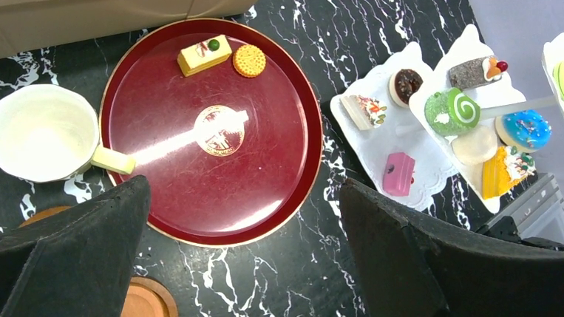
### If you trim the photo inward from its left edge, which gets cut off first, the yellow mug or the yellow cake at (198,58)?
the yellow mug

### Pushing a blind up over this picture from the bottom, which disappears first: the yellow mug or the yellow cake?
the yellow mug

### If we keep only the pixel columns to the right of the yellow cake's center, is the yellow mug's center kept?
no

